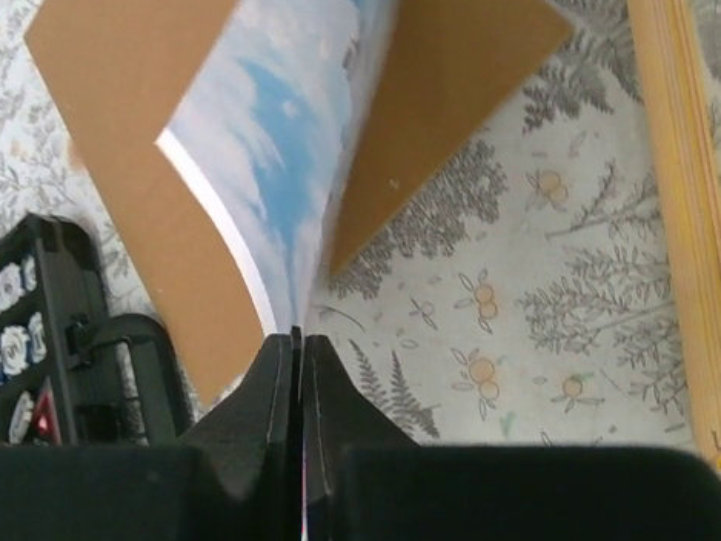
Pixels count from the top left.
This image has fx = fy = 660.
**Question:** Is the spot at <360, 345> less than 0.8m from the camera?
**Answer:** yes

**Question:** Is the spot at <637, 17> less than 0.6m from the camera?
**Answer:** yes

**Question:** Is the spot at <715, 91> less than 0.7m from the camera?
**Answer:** yes

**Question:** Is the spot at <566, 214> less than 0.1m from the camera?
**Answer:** no

